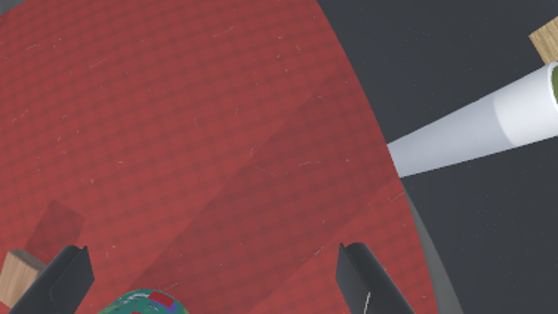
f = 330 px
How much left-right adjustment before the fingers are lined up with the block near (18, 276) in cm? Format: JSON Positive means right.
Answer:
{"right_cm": -16.2}
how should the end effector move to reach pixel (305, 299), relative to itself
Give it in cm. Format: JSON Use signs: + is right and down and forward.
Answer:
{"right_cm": 6.6, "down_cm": 8.9, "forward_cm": 8.9}
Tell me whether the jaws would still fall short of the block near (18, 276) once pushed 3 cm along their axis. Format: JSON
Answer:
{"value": true}
